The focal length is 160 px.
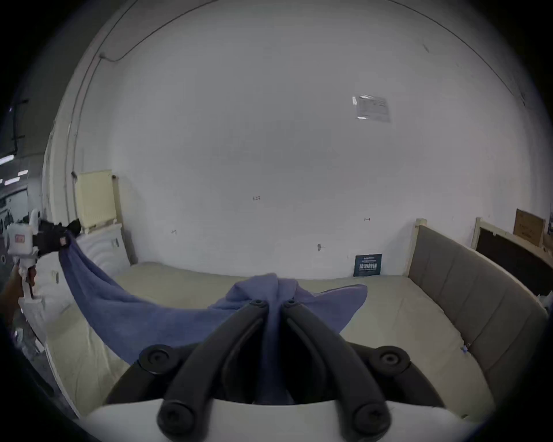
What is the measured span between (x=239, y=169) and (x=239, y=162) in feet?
0.126

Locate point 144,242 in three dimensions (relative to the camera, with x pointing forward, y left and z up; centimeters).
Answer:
(110.3, 114.2, -18.5)

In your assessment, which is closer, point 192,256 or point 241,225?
point 241,225

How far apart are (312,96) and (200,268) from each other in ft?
4.247

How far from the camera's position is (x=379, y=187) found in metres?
0.773

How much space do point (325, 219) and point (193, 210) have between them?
798 millimetres

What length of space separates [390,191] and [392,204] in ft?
0.248

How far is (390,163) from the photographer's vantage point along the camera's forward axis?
73.2 cm

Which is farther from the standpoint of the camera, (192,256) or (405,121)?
(192,256)

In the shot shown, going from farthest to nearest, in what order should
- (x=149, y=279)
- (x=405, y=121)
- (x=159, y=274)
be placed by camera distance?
1. (x=159, y=274)
2. (x=149, y=279)
3. (x=405, y=121)

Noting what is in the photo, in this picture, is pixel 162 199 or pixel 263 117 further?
pixel 162 199

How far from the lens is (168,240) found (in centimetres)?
103.9

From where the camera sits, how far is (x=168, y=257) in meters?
1.078

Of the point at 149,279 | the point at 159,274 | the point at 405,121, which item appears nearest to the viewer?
the point at 405,121

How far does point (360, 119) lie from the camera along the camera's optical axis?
70.3 centimetres

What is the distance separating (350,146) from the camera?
2.460 feet

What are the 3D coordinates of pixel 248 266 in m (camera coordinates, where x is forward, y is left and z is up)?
(0.980, 0.173, -0.283)

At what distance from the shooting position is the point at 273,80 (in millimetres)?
705

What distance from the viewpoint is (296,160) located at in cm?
80.6

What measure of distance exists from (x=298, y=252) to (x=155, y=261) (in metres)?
1.176

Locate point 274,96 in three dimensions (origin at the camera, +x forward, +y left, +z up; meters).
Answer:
(0.733, 0.010, 0.685)

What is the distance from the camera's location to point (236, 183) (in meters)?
0.876

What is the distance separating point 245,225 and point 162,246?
2.470ft
